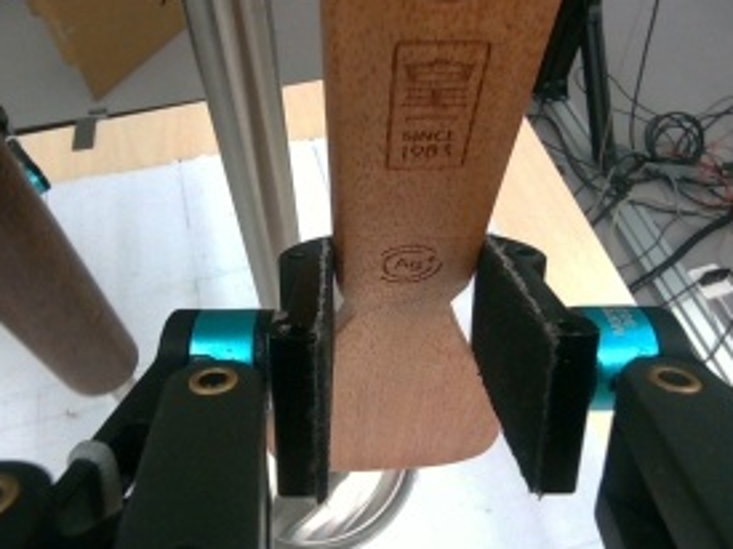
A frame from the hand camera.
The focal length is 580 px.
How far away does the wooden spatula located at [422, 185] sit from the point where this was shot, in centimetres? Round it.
Approx. 9 cm
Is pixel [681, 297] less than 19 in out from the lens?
No
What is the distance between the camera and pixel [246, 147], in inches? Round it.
Approx. 6 in
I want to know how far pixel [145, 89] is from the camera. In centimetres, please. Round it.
Approx. 148 cm
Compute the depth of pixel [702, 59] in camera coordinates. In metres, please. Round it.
Approx. 1.61 m
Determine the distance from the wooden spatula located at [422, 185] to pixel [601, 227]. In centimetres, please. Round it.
Approx. 135 cm
